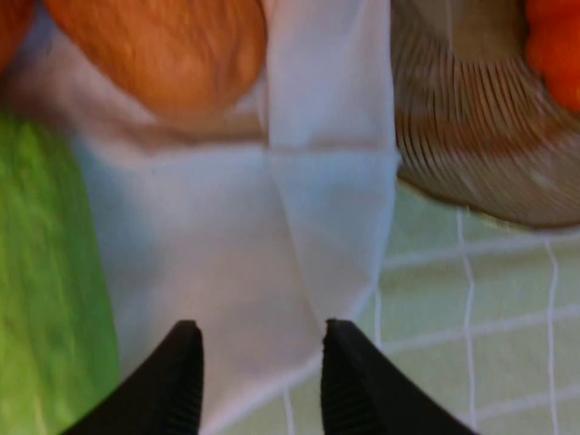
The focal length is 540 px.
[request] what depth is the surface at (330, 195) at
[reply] From the lens, the surface at (330, 195) is about 191 mm away.
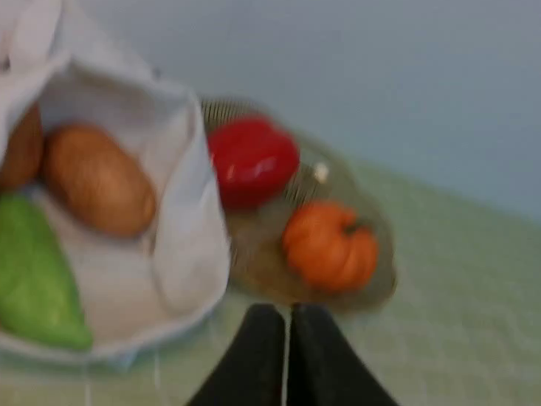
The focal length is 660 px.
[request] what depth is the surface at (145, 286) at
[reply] From the lens, the surface at (145, 286) is about 428 mm away.
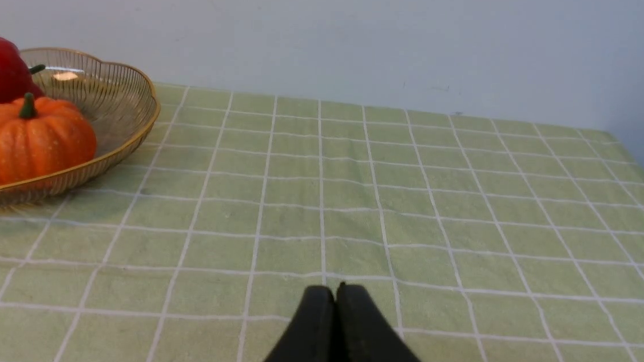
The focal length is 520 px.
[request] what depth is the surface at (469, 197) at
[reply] From the lens, the surface at (469, 197) is about 427 mm away.
